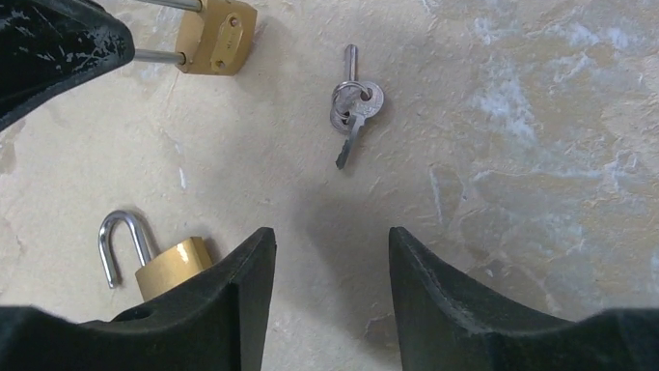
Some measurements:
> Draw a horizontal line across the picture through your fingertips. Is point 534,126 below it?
no
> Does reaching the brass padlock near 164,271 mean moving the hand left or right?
left
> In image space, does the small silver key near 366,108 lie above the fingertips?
yes
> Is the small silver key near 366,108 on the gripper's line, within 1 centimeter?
no
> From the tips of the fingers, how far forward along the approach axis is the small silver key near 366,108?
approx. 0.042 meters
